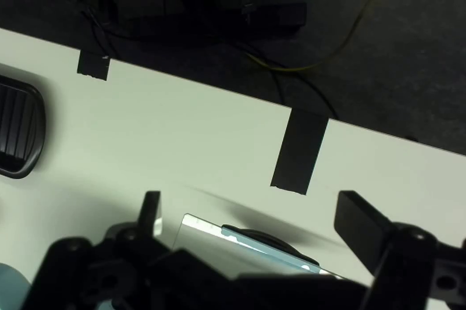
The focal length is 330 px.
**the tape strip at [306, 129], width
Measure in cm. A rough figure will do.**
Approximately 5 centimetres.

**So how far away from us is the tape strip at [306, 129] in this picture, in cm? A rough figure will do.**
Approximately 44 centimetres.

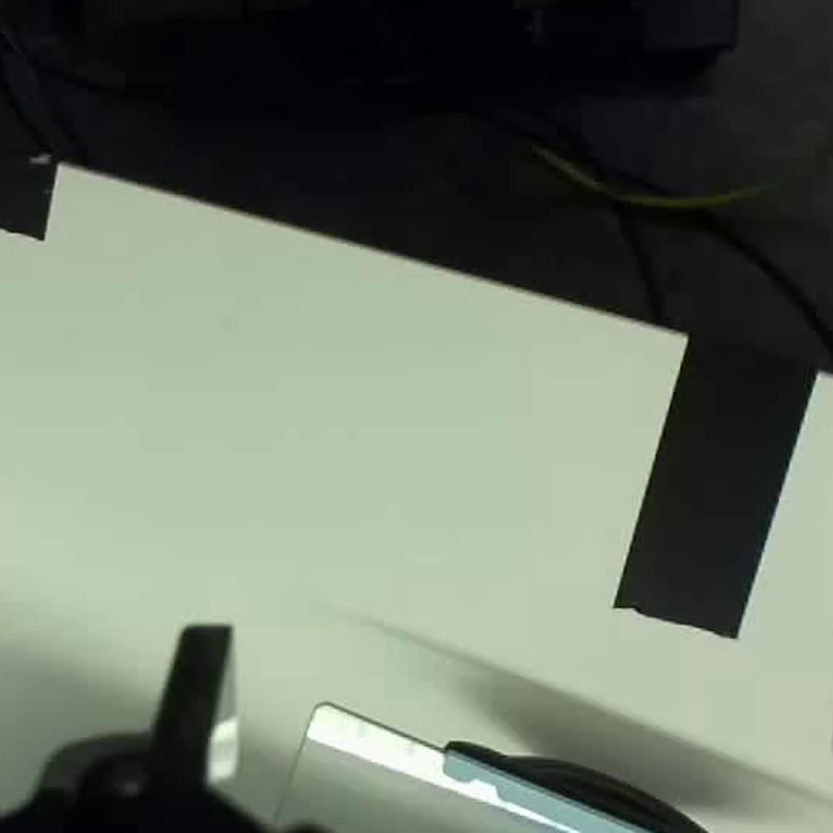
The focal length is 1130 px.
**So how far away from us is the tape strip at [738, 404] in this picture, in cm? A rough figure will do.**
Approximately 44 centimetres.

